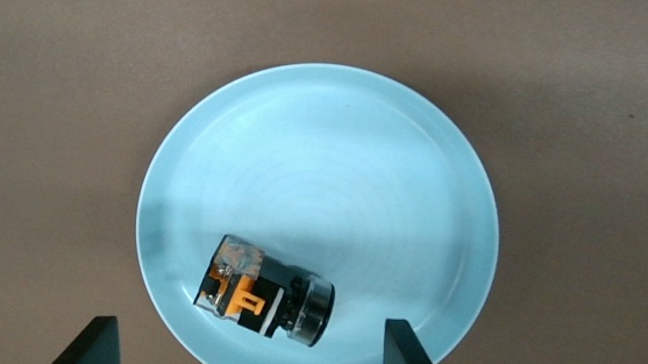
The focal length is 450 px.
In which lateral direction, left or right, does the light blue plate seen at column 370, row 178 sit relative to the gripper?
Should be right.

After a 10 centimeters push forward along its pointing axis, is the end effector still shy of the orange switch seen at column 266, row 293? Yes or no?
no

how much further does the gripper need to advance to be level with the light blue plate seen at column 370, row 178
It's 7.7 centimeters.

In the hand cam, gripper up or down to aim squarely at the light blue plate seen at column 370, row 178?
Head up to aim at the light blue plate seen at column 370, row 178.

how much do we shift the wrist sideways to center the fingers on the orange switch seen at column 266, row 293
0.3 centimeters to the right.

